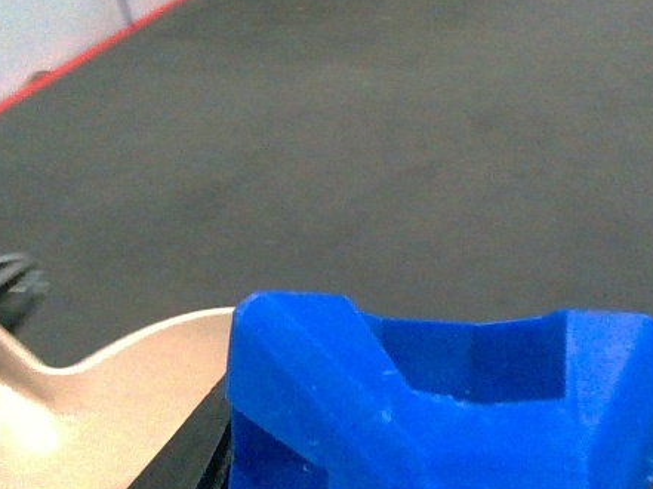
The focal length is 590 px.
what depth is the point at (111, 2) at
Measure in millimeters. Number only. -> 1306
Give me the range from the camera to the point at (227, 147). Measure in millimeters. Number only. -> 848
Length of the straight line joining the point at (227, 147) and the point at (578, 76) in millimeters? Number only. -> 546
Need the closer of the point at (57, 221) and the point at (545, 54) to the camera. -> point at (57, 221)
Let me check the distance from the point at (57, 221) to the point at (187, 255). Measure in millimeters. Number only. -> 201
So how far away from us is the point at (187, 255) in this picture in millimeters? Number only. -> 669
